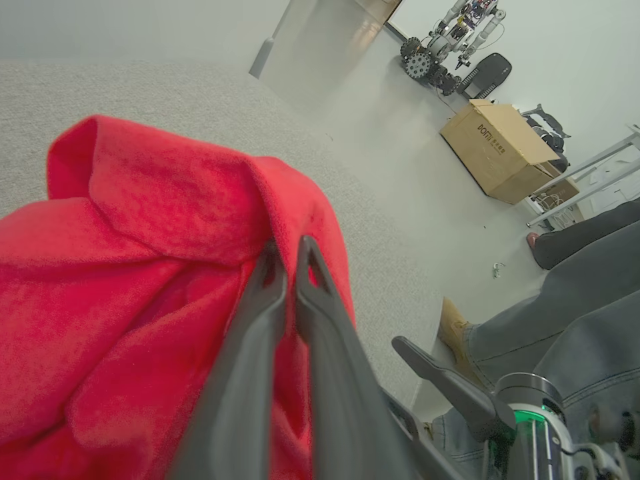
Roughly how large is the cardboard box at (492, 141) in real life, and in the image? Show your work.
Actual size ~ 71.9 cm
Opposite edges: (463, 108), (536, 189)
Apparent size = sqrt((536 - 463)**2 + (189 - 108)**2) = 109 px
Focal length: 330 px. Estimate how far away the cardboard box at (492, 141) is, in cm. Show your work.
Depth = focal length * actual size / apparent size = 330 * 71.9 / 109 = 217.7 cm
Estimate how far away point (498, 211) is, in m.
2.050
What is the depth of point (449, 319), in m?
0.935
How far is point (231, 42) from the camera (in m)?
0.881
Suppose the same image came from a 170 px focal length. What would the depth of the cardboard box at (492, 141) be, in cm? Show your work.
Depth = focal length * actual size / apparent size = 170 * 71.9 / 109 = 112.1 cm
